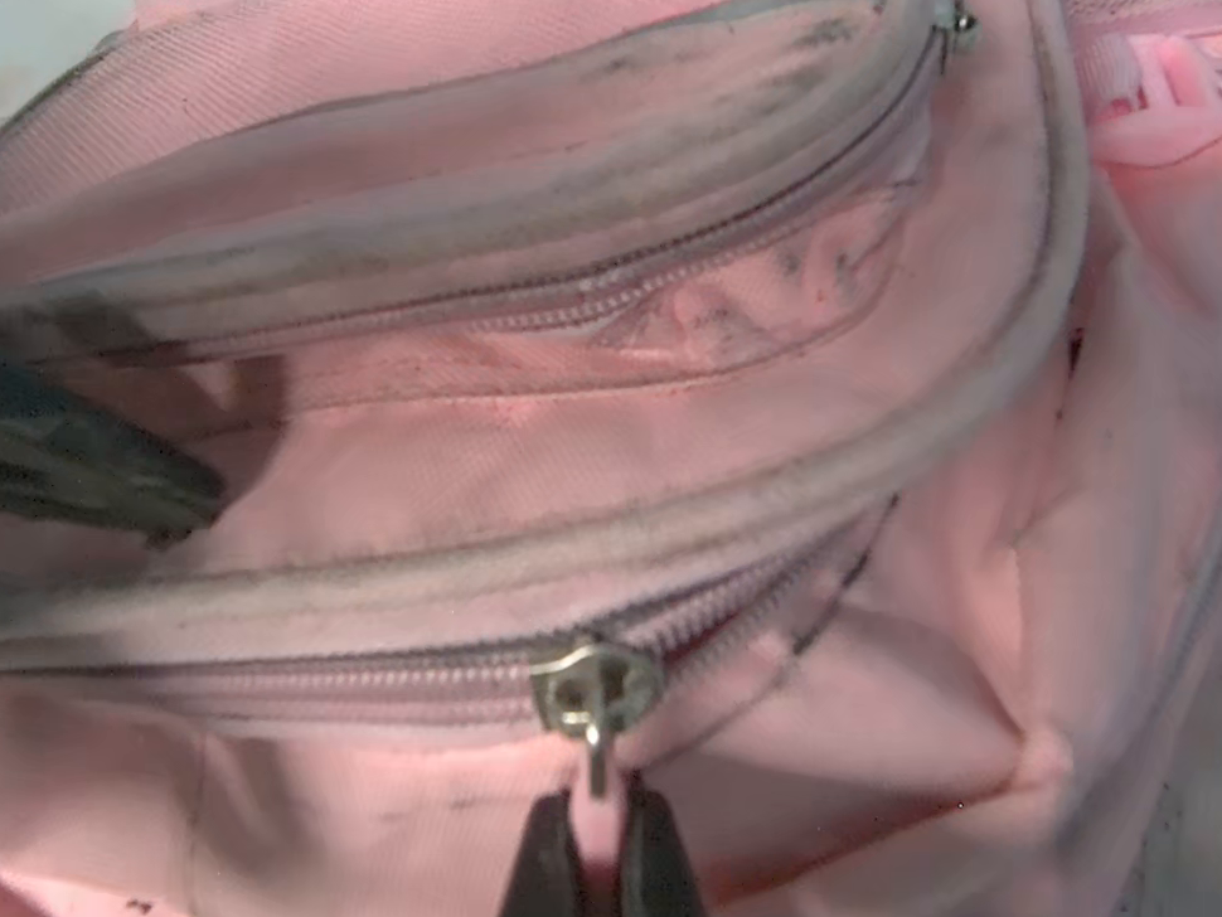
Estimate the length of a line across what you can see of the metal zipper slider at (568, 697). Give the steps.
Actual size ~ 1.2 cm
Edge pixels: (532, 677), (625, 728)
Size in the image = sqrt((625 - 532)**2 + (728 - 677)**2) = 106 px
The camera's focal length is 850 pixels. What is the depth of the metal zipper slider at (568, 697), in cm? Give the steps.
Distance from the camera = focal length * actual size / size in the image = 850 * 1.2 / 106 = 9.6 cm
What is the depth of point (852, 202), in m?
0.124
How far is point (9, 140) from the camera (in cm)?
21.3
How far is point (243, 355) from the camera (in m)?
0.130
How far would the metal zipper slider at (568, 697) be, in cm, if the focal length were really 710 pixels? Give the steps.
Distance from the camera = focal length * actual size / size in the image = 710 * 1.2 / 106 = 8.0 cm
